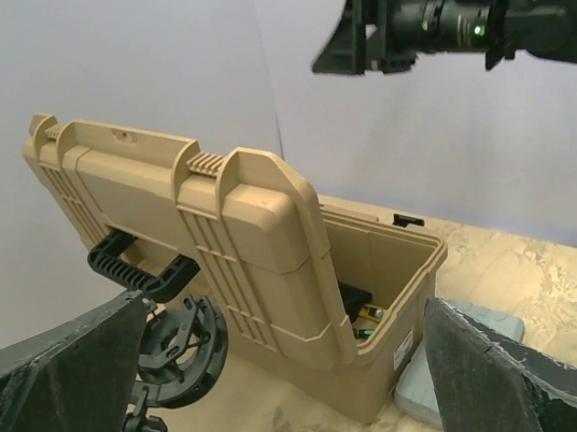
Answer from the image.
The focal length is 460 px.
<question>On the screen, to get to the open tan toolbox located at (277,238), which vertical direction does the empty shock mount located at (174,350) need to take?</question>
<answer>Up</answer>
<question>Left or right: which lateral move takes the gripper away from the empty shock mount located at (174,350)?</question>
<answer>Right</answer>
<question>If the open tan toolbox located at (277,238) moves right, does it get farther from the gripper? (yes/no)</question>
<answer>No</answer>
